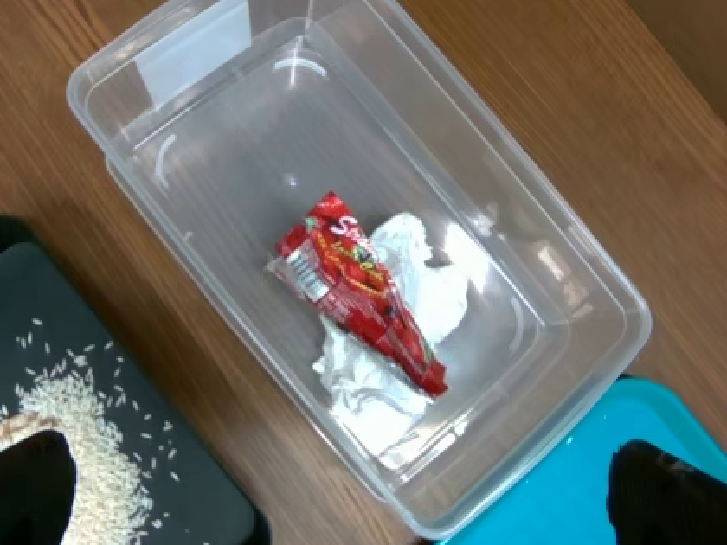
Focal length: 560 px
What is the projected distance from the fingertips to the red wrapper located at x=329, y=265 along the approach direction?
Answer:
about 0.232 metres
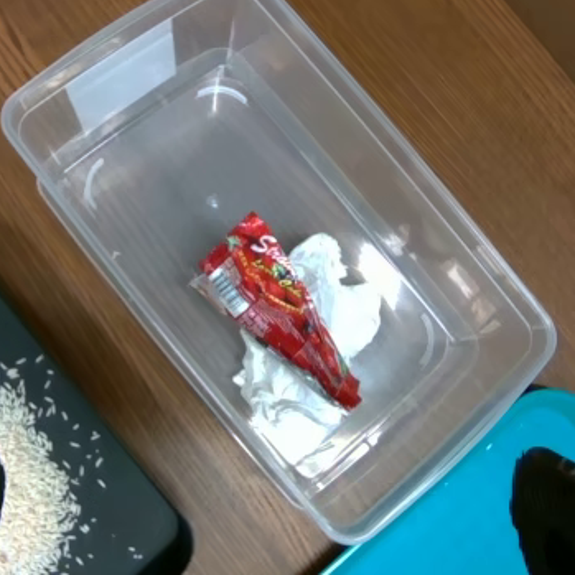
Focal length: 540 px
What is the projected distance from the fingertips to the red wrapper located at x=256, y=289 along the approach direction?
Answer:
about 0.230 metres
